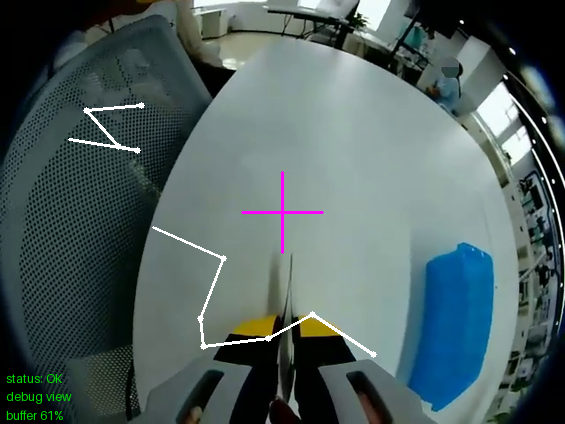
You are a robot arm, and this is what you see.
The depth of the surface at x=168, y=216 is 129 mm.
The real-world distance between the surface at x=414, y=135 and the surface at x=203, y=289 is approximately 370 mm.
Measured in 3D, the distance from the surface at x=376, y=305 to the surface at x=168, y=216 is 186 mm.
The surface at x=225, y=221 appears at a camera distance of 137 mm.
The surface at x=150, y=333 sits 96 mm from the camera.
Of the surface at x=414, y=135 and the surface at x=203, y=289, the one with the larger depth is the surface at x=414, y=135.
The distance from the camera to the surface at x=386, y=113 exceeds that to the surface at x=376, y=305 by 109 mm.
